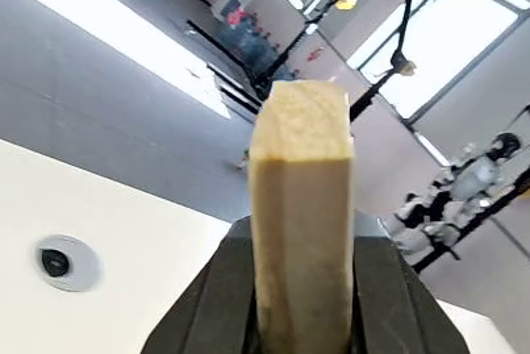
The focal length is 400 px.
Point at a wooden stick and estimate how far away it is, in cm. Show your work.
Location: (320, 292)
Opposite edges: (255, 276), (351, 276)
Apparent size = 351 - 255 = 96 px
True size ≈ 1.4 cm
Distance = focal length * true size / apparent size = 400 * 1.4 / 96 = 5.8 cm
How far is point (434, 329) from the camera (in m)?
0.060
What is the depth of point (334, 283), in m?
0.058
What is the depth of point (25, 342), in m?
0.286
